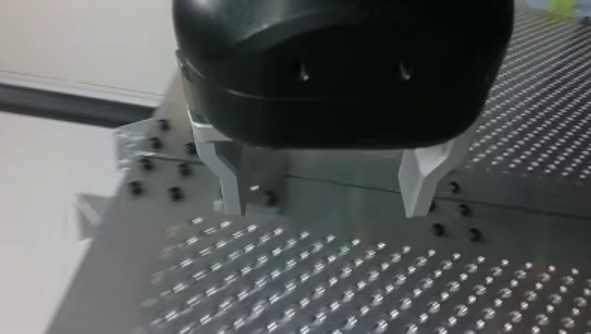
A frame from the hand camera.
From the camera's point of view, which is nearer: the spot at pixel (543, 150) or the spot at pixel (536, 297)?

The spot at pixel (536, 297).

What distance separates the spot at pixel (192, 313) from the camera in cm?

27.0cm.

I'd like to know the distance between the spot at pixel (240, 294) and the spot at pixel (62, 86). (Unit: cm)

34.2cm.

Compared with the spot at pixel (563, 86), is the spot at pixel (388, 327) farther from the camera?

No.

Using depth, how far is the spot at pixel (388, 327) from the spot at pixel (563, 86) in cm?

55.7cm.

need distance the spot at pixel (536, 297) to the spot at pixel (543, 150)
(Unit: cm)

23.4cm.

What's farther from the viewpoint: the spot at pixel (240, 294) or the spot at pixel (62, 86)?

The spot at pixel (62, 86).

